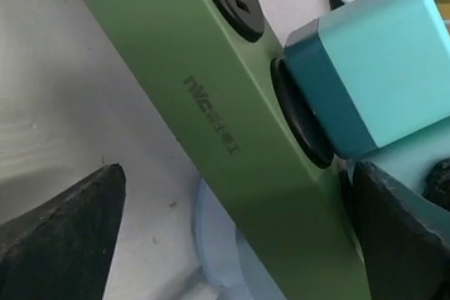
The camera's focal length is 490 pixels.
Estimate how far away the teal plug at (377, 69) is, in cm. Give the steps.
Physical span ~ 4.3 cm
Edge pixels: (307, 102), (449, 36)
Apparent span = sqrt((449 - 307)**2 + (102 - 36)**2) = 157 px
Distance = focal length * physical span / apparent span = 490 * 4.3 / 157 = 13.4 cm
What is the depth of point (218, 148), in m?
0.130
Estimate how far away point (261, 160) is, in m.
0.130
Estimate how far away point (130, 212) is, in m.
0.193
